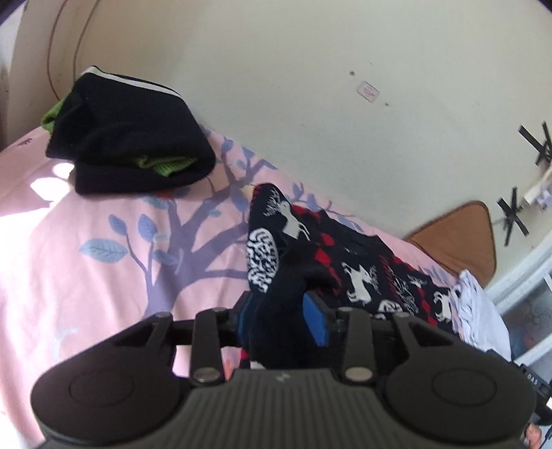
Input: Judging from the image, how far is the dark knitted garment at (348,265) from the pink bedsheet at (86,276)? Reply in plain English.
Output: Straight-line distance, the dark knitted garment at (348,265) to the pink bedsheet at (86,276): 28.6 centimetres.
Input: What's the range from the camera to the spot at pixel (400,332)? Use a full sentence.
Output: In this image, the depth of the spot at pixel (400,332) is roughly 7.9 centimetres.
Input: Report the depth value at the dark knitted garment at (348,265). Use a full sentence.
Output: As far as I can tell, the dark knitted garment at (348,265) is 31.5 centimetres from the camera.
